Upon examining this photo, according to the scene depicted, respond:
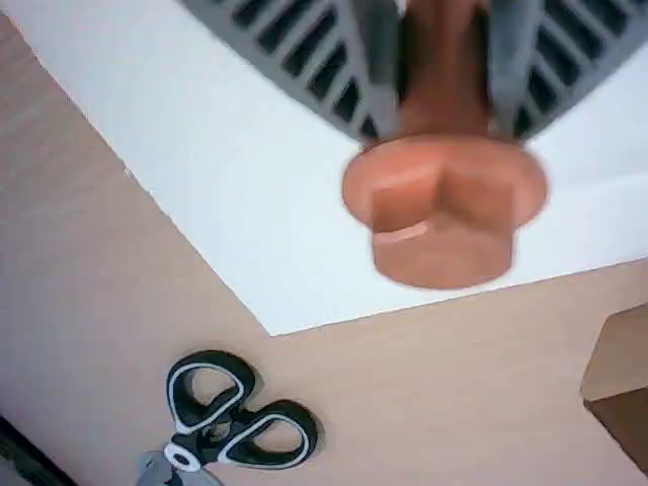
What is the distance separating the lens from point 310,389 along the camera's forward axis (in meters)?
0.254

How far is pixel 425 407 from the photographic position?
242 millimetres

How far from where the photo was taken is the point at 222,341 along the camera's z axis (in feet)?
0.831

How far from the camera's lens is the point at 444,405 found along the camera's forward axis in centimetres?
23.9

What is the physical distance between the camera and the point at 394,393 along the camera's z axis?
0.799 feet

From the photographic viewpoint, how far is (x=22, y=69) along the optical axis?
190mm

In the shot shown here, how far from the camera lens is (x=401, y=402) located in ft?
0.802
